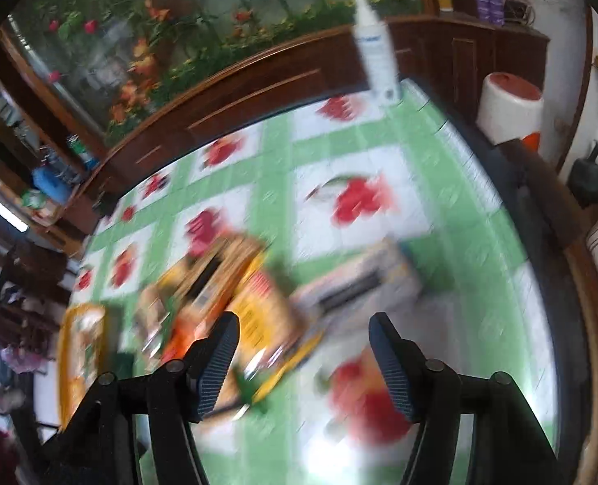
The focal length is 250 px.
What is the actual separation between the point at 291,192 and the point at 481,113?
86.1 cm

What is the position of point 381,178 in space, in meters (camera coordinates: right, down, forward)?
(0.088, -0.069, 0.255)

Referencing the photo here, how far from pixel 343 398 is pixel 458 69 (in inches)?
48.25

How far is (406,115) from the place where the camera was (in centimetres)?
29.0

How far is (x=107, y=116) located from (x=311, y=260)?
4.635 feet

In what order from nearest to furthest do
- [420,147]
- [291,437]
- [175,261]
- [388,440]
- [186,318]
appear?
1. [388,440]
2. [291,437]
3. [186,318]
4. [420,147]
5. [175,261]

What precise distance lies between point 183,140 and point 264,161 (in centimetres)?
97.4

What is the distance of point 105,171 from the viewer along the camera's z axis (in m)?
1.081

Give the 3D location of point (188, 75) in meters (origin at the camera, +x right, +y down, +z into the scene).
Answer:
(-0.486, -0.737, 0.854)

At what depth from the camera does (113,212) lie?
50.8 centimetres

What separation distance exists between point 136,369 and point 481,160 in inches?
18.54

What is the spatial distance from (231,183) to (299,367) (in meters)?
0.261

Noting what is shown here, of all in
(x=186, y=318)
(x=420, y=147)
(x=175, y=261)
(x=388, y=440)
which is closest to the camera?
(x=388, y=440)

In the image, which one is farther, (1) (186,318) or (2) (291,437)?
(1) (186,318)

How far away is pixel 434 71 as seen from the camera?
31.43 inches

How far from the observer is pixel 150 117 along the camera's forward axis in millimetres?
939

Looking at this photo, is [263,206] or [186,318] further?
[263,206]

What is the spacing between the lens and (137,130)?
96.2 cm

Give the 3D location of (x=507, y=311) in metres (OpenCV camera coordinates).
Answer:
(0.164, 0.053, 0.143)

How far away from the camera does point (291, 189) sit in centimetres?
29.4

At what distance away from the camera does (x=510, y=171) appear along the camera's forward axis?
0.187m

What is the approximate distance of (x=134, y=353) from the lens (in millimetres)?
262

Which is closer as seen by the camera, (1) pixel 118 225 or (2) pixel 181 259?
(2) pixel 181 259
